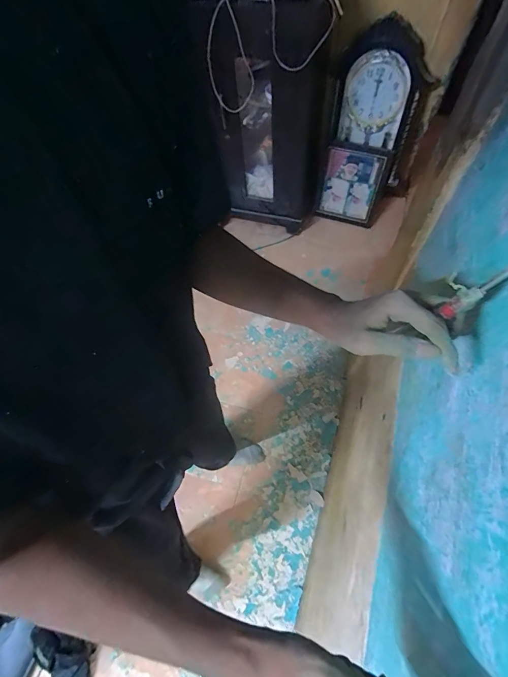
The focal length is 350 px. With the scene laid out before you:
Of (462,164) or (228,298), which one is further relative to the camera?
(462,164)

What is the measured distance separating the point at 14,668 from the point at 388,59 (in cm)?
238.2

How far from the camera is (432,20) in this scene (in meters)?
1.103

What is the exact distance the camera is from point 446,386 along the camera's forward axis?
400mm

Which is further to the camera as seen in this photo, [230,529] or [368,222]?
[368,222]

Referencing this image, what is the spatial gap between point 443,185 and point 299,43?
794mm

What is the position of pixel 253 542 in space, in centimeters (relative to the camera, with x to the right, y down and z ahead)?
(-0.1, 72.5, 125.0)

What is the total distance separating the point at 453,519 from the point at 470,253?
0.297m

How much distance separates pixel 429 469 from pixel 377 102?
4.685 feet

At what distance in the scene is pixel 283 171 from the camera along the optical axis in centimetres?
146.1

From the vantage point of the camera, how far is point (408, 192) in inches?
65.56

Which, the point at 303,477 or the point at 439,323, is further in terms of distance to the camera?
the point at 303,477

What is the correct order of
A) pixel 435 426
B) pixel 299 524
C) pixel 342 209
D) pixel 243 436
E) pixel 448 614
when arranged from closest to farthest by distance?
pixel 448 614 → pixel 435 426 → pixel 299 524 → pixel 243 436 → pixel 342 209

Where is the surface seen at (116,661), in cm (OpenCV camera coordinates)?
(-43.5, 101.9, 111.3)

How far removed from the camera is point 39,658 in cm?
108.0

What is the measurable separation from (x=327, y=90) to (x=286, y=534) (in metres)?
1.658

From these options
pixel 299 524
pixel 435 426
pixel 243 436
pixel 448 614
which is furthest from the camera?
pixel 243 436

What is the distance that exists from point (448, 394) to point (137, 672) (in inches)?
53.61

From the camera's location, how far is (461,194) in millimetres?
513

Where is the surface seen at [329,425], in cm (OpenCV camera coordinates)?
(29.6, 34.2, 138.3)

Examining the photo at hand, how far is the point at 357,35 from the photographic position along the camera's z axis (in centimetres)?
121.3

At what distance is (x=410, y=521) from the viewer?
1.357 ft

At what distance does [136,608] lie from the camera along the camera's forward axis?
28.6cm
